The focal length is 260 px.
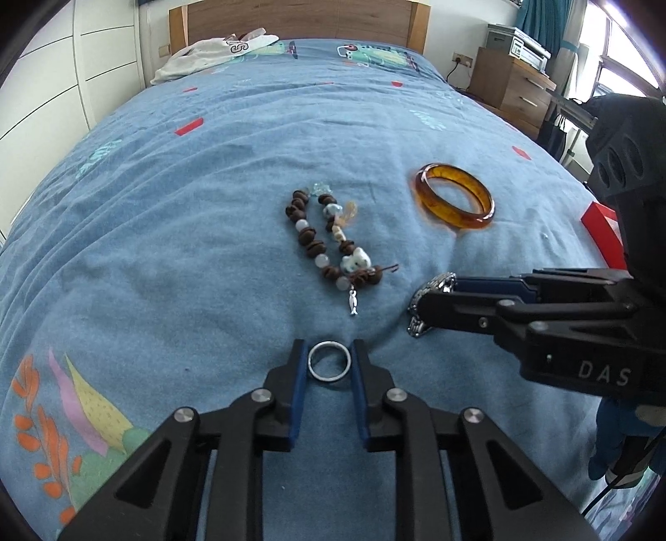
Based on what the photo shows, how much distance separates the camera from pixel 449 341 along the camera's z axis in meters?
0.122

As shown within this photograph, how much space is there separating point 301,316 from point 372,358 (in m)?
0.039

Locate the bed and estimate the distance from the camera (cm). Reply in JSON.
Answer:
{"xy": [166, 216], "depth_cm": 15.2}

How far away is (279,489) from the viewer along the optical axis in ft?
0.255

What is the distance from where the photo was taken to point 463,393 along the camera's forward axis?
4.16 inches

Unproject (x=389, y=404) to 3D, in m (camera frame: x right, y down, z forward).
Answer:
(0.019, 0.040, 0.074)

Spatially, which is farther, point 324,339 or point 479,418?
point 324,339

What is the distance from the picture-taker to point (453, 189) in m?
0.197

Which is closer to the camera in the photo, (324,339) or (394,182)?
(324,339)

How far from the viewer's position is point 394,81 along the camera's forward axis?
1.779ft

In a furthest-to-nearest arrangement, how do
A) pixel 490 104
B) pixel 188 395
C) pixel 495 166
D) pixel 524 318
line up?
pixel 490 104, pixel 495 166, pixel 188 395, pixel 524 318

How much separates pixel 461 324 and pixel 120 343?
175mm

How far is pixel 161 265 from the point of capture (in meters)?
0.130

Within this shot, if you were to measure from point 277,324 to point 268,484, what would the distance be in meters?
0.075

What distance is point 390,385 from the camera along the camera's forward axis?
0.283 ft

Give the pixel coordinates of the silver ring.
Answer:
(329,361)

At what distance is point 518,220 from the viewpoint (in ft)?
0.603

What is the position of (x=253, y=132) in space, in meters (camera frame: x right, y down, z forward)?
(-0.079, -0.153, 0.225)

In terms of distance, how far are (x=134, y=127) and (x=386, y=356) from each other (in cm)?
50.7
